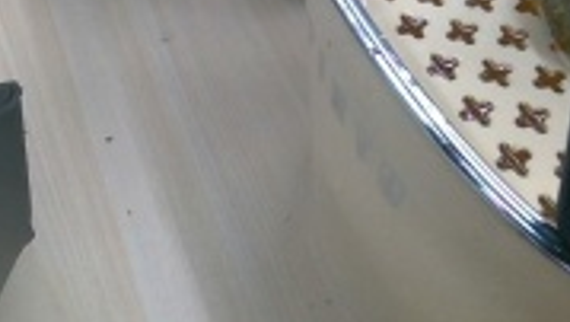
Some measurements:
1. Could you tell me how far apart the spot at (441, 227) and the spot at (437, 17) really are?
~5.1 centimeters
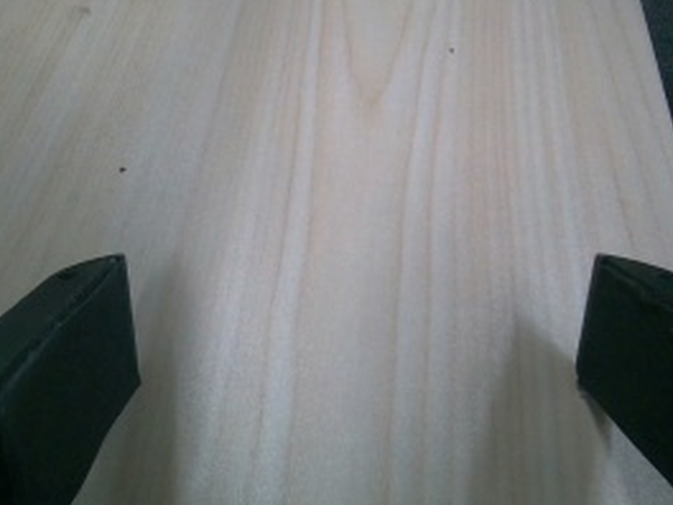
2. Could you tell me how far apart the spot at (110, 360) and the spot at (388, 167) really are?
~7.3 centimeters
